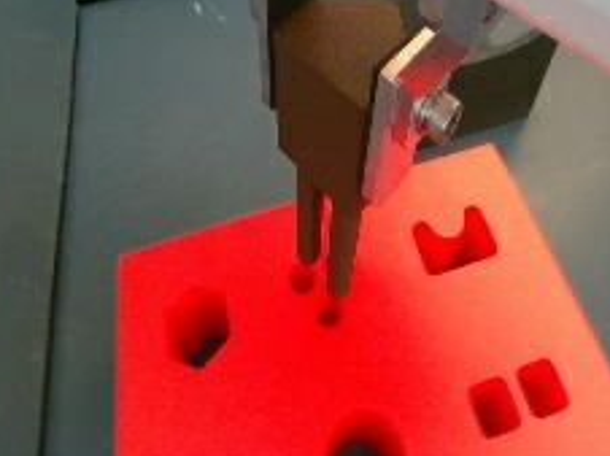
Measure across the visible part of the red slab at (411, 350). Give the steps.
Real size: about 23.7 cm
Edges: (120, 350), (603, 350)
Size in the image = 603 - 120 = 483 px
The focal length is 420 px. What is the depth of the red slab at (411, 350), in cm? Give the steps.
Distance from the camera = focal length * real size / size in the image = 420 * 23.7 / 483 = 20.6 cm
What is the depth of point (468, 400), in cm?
19.4
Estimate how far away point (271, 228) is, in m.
0.241
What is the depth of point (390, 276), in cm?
22.4
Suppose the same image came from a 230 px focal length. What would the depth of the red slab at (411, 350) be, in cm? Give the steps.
Distance from the camera = focal length * real size / size in the image = 230 * 23.7 / 483 = 11.3 cm
